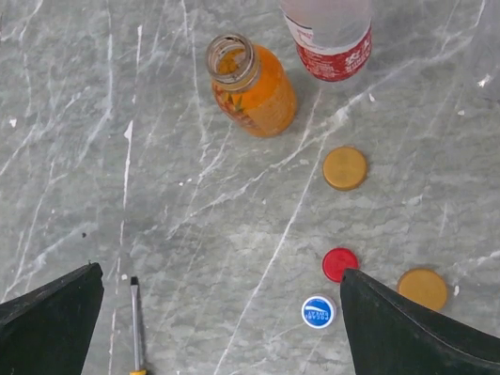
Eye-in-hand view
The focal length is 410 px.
After a quarter turn clockwise of the image, which of the red cap at pixel x=334, y=267 or the bottle at pixel x=328, y=23 lies closer to the left edge? Answer: the red cap
If a tool sits on the left side of the red cap at pixel x=334, y=267 in the camera's view and pushes it sideways, will the red cap at pixel x=334, y=267 move away from the gripper? Answer: yes
